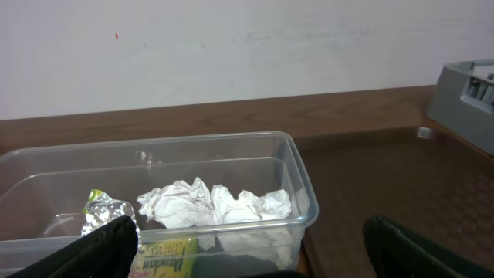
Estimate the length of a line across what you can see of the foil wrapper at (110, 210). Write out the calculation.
Actual span ≈ 5.1 cm
Endpoints: (83, 212), (132, 209)
Apparent span = √((132 − 83)² + (212 − 209)²) = 49 px
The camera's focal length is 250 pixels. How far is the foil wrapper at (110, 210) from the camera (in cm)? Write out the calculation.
Distance = focal length × actual span ÷ apparent span = 250 × 5.1 ÷ 49 = 26.0 cm
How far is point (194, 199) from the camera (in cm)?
27.6
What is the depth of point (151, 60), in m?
0.550
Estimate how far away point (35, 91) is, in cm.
55.9
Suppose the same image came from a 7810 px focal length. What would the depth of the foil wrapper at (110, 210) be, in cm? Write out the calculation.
Distance = focal length × actual span ÷ apparent span = 7810 × 5.1 ÷ 49 = 812.9 cm
